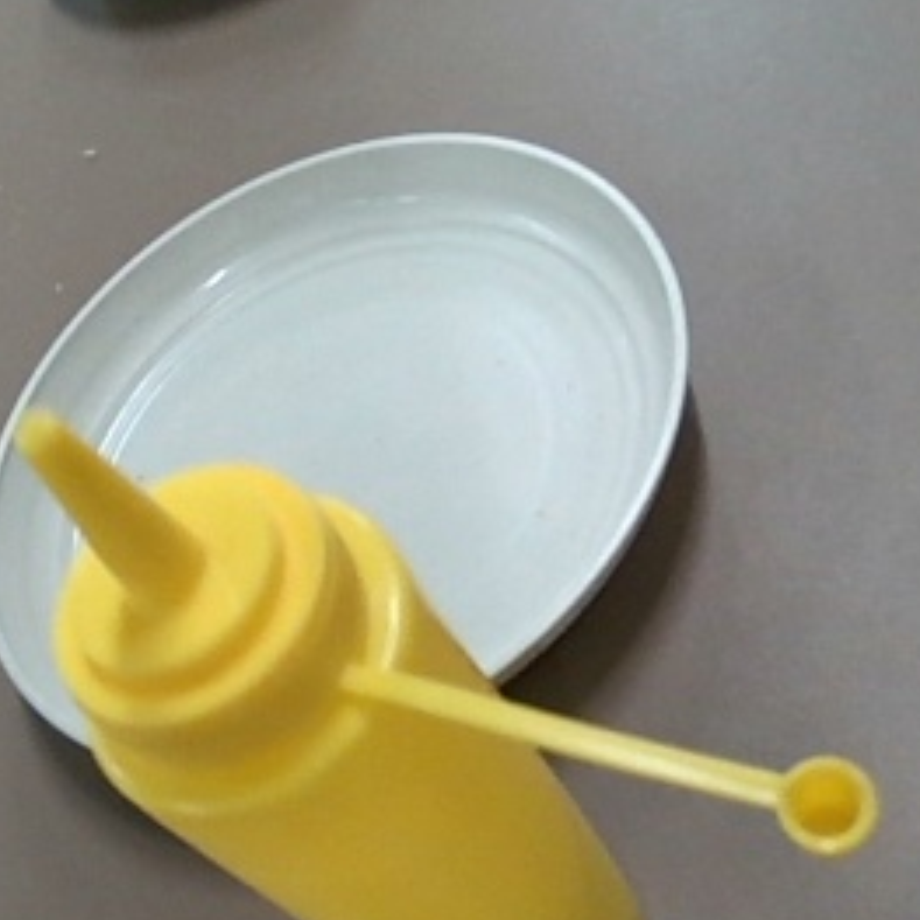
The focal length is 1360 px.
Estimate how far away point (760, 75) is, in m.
0.39
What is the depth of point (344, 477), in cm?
36.1
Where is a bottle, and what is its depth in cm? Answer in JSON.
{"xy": [348, 778], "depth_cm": 16.7}
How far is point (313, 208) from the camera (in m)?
0.40
